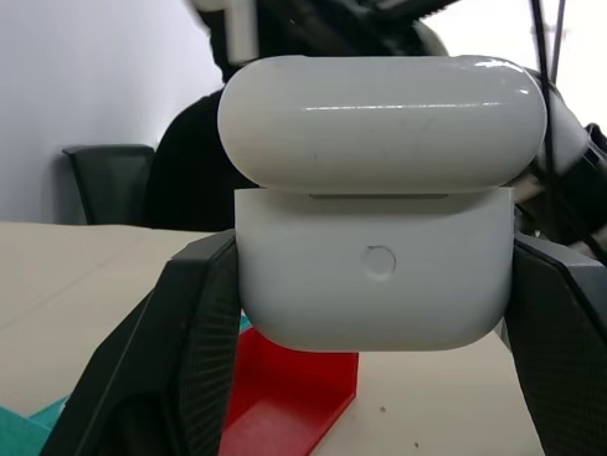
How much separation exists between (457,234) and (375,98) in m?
0.027

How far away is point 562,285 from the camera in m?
0.070

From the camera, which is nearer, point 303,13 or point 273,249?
point 273,249

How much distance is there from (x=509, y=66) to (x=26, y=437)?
0.880 feet

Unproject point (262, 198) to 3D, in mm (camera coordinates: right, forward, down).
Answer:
(-7, 88, -5)

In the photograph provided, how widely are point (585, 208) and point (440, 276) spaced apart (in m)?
0.246

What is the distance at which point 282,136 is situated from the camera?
0.075 m

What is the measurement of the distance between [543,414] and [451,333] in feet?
0.062

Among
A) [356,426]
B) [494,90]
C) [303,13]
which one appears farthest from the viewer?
[356,426]

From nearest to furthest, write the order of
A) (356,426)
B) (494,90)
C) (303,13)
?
(494,90), (303,13), (356,426)

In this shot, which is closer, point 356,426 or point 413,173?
point 413,173

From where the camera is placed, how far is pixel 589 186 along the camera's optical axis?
0.276 meters

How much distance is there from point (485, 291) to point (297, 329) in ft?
0.112

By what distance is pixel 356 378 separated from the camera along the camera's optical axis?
13.12 inches

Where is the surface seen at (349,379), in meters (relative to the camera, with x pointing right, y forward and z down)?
(0.031, 0.331, 0.103)

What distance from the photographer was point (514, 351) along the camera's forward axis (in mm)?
88

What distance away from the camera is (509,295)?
0.285ft

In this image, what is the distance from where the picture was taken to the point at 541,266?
3.04 inches

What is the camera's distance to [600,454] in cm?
6.1

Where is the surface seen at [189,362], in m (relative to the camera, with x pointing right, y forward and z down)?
(-0.015, 0.066, 0.018)

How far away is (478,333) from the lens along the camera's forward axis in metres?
0.085

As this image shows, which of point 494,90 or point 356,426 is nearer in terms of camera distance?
point 494,90
